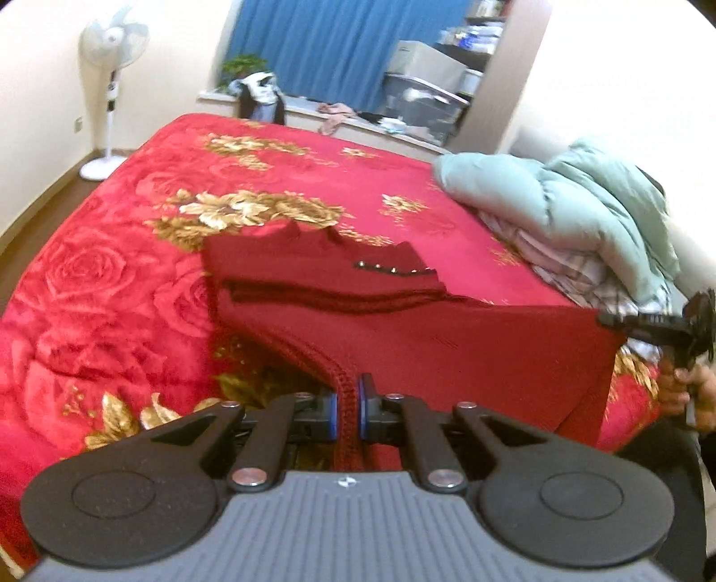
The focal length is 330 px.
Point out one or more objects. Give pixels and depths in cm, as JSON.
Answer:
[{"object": "red floral bedspread", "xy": [112, 286], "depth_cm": 43.4}]

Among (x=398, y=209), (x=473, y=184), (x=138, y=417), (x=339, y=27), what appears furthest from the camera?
(x=339, y=27)

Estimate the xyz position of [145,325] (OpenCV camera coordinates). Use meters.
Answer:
(-0.281, 0.038, 0.407)

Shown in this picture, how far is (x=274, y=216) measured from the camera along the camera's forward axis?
788mm

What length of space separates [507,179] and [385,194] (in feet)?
1.692

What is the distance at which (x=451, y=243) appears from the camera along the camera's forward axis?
1034mm

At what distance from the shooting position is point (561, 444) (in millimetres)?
65

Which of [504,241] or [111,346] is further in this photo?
[504,241]

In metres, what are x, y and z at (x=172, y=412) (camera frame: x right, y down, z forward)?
(-0.200, 0.130, 0.331)

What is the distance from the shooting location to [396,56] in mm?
2486

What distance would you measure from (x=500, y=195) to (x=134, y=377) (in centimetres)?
131.7

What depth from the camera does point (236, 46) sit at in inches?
87.30

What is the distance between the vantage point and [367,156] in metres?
1.629

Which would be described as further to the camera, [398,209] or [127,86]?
[127,86]

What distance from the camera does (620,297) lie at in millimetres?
956

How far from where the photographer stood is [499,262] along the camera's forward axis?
1070mm

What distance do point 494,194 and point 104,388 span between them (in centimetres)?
137.3

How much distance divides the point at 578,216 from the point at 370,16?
8.781 ft
